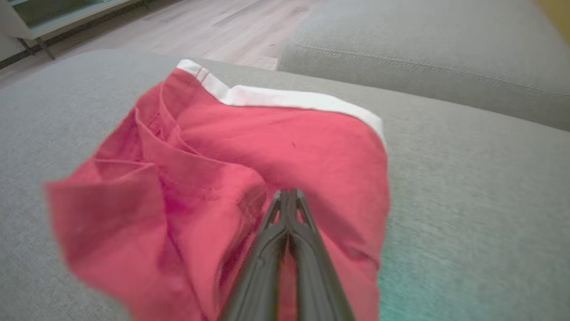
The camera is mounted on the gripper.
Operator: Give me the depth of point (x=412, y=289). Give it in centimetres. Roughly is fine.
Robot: ~11 centimetres.
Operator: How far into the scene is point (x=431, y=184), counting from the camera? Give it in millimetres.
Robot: ~148 millimetres.
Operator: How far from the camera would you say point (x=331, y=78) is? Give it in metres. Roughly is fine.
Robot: ~0.42 metres.
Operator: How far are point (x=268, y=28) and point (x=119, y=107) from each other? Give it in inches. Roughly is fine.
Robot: ~63 inches.
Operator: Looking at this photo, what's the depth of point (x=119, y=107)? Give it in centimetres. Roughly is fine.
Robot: ~25 centimetres.
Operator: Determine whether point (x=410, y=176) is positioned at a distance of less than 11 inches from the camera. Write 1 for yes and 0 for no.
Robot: 1
